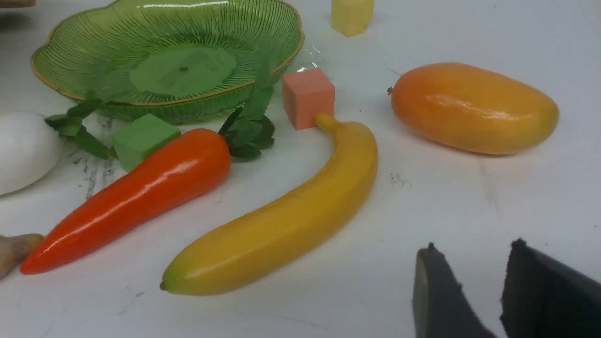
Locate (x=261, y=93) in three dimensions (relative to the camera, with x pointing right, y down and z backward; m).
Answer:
(-0.036, -0.063, -0.323)

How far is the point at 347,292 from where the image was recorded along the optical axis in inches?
9.62

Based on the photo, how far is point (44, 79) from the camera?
34.9 cm

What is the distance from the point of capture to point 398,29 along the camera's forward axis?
0.497 metres

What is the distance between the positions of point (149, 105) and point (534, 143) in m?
0.284

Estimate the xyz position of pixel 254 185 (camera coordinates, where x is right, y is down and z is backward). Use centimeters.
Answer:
(-4.0, 0.7, -31.0)

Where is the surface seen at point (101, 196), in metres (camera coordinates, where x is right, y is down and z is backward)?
(-0.123, 0.012, -0.254)

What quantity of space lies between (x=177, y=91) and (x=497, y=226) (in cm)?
29.0

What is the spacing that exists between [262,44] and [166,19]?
0.114 metres

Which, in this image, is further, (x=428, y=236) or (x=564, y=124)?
(x=564, y=124)

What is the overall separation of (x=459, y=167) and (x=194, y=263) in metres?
0.209

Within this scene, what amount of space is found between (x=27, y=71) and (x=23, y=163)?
0.209 m

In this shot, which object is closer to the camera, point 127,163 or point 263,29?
point 127,163

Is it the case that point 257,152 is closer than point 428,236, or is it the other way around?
point 428,236

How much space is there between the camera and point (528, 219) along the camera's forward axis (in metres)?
0.283

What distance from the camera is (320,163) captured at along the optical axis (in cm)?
32.8

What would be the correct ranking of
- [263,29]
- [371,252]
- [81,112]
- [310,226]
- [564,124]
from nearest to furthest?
[310,226], [371,252], [81,112], [564,124], [263,29]

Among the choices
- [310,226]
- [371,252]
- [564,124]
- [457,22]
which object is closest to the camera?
[310,226]

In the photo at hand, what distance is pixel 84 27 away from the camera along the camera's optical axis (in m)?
0.421

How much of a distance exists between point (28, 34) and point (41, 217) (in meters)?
0.327

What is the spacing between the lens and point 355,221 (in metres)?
0.284

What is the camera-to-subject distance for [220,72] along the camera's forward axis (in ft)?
1.352

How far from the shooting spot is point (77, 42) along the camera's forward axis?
41.0cm
